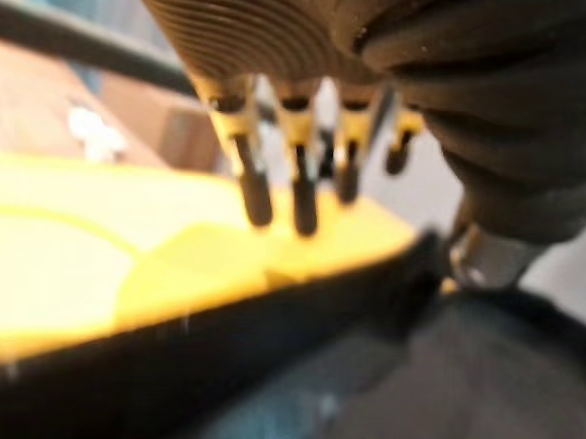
Query: From the camera's point of view, is the spot at (212, 302) more than 5 cm away? Yes or no?
Result: yes
Query: Can you estimate how far the spot at (212, 302) is from the spot at (306, 178)?
Result: approx. 8 cm
Query: Estimate how far from the lens the spot at (363, 85) is.
Result: approx. 11 cm
Query: Can you measure the spot at (156, 10) to the spot at (76, 217)?
Result: approx. 13 cm
Query: Check which of the spot at (156, 10) and the spot at (481, 322) is farther from the camera.
Result: the spot at (481, 322)
Query: How far away from the viewer does the spot at (494, 197) sit?
Result: approx. 8 cm
